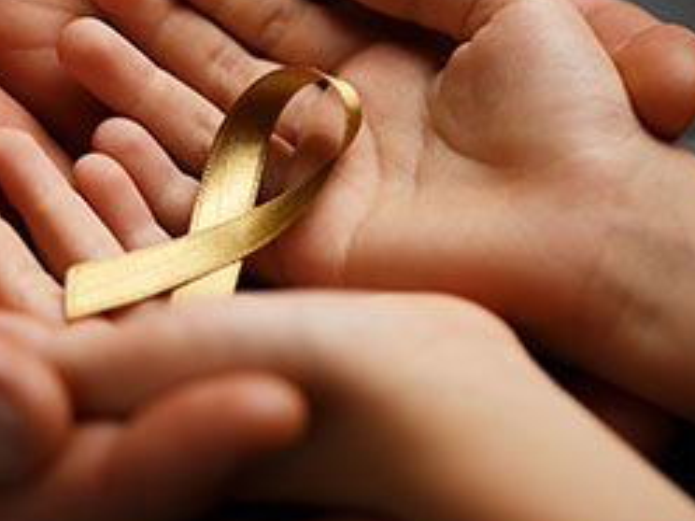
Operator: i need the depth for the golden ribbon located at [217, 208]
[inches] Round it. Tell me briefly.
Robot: Maybe 9 inches.
